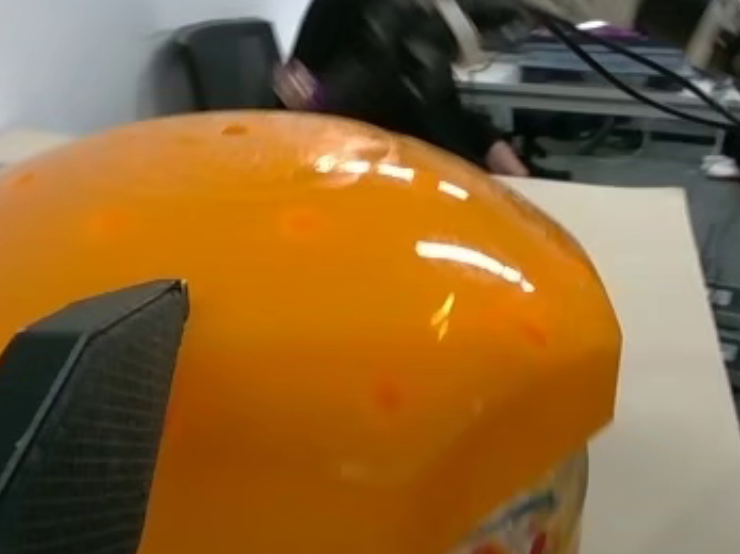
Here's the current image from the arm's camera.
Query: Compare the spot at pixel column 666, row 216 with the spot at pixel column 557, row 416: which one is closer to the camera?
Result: the spot at pixel column 557, row 416
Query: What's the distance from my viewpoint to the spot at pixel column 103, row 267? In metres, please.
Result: approximately 0.113 metres
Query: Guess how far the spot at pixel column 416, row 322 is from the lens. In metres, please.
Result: approximately 0.106 metres
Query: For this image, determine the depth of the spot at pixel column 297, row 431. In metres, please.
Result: approximately 0.097 metres
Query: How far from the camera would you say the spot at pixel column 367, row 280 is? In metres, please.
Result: approximately 0.110 metres
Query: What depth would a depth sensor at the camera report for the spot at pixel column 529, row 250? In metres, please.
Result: approximately 0.128 metres
